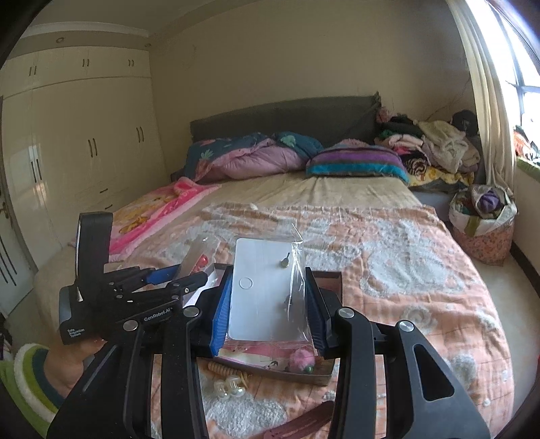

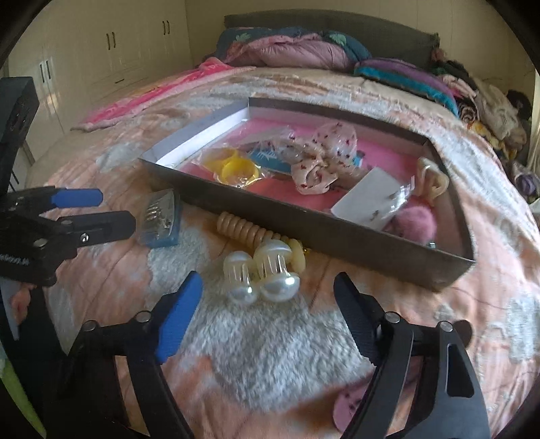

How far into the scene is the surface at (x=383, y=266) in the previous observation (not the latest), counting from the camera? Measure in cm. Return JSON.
{"value_cm": 42.7}
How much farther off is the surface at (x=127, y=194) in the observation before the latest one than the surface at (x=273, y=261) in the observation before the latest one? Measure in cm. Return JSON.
{"value_cm": 207.4}
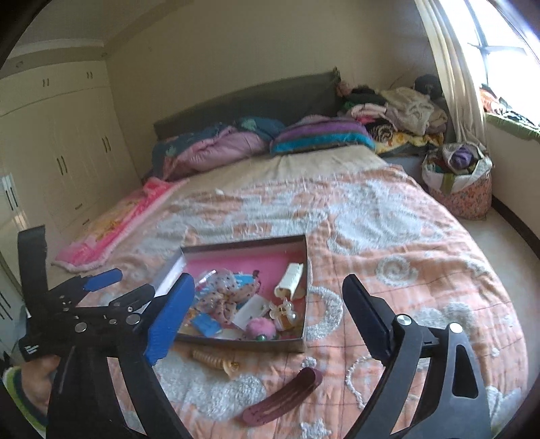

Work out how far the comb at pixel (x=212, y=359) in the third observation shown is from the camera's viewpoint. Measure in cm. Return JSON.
{"value_cm": 23.5}
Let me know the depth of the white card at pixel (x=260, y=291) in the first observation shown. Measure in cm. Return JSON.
{"value_cm": 10.4}
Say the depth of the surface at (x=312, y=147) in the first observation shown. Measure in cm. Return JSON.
{"value_cm": 133.4}
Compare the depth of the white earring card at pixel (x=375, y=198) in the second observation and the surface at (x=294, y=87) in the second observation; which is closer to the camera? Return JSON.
{"value": "white earring card at pixel (x=375, y=198) in the second observation"}
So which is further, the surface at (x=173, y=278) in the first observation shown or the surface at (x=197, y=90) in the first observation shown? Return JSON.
{"value": "surface at (x=197, y=90) in the first observation shown"}
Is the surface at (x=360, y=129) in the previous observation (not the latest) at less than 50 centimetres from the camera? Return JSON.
{"value": true}
